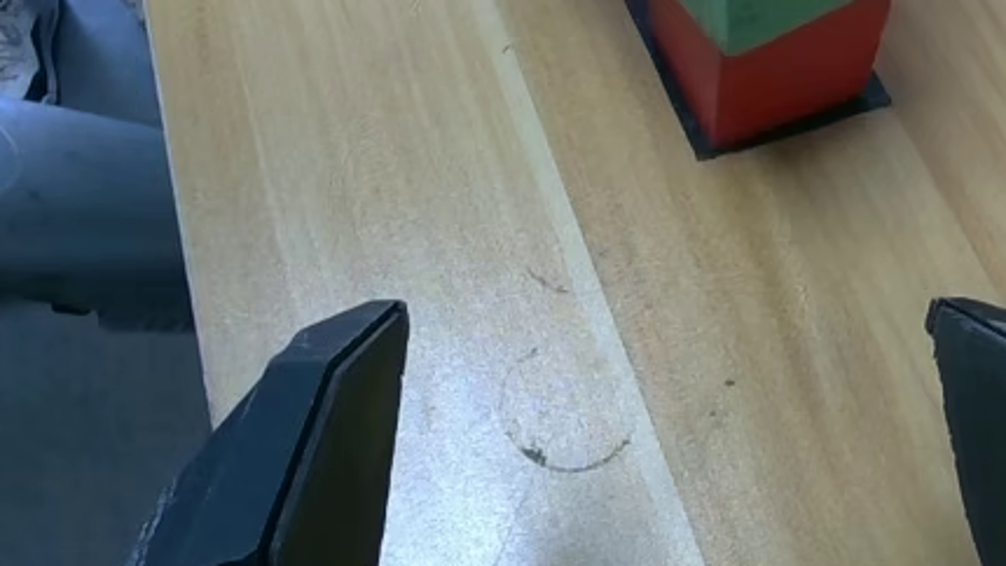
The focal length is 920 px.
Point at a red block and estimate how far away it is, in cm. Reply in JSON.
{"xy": [759, 90], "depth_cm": 20.0}
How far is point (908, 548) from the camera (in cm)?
17.6
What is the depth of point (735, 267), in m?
0.202
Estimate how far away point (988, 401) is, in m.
0.108
